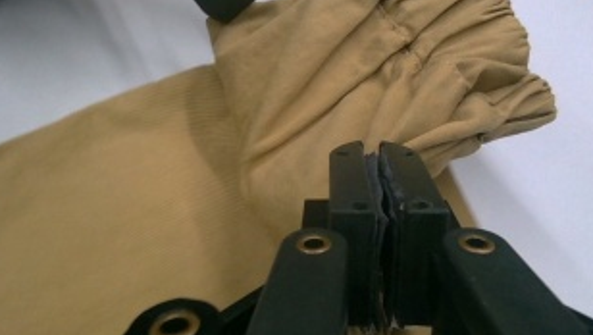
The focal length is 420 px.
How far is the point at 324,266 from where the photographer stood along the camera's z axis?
0.213 ft

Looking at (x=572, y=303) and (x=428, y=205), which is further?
(x=572, y=303)

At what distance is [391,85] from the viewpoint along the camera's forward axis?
14.4 centimetres

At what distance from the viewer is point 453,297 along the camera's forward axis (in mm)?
64

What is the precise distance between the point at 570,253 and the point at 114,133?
22.3 cm

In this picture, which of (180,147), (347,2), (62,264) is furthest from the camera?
(180,147)

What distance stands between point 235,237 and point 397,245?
10.8 cm

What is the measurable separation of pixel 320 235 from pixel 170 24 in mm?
225

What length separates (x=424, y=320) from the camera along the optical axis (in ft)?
0.26

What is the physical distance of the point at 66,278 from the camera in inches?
6.35

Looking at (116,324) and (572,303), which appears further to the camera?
(572,303)

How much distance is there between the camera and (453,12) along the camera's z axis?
0.15m

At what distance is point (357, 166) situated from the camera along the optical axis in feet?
0.31

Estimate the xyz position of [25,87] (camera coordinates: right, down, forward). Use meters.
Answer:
(-0.132, -0.040, 0.217)

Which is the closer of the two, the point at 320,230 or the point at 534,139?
the point at 320,230

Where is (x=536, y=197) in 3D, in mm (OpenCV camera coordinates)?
(127, 16, 211)

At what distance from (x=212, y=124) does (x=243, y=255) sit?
68 millimetres

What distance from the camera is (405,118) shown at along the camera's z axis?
0.13 meters

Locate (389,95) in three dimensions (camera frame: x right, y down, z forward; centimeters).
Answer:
(3.2, -2.5, 14.1)

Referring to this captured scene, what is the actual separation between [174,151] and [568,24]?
32.5 cm

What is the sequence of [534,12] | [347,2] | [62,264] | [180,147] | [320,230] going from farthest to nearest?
[534,12]
[180,147]
[62,264]
[347,2]
[320,230]

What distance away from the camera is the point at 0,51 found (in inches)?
9.05

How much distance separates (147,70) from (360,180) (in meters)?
0.18
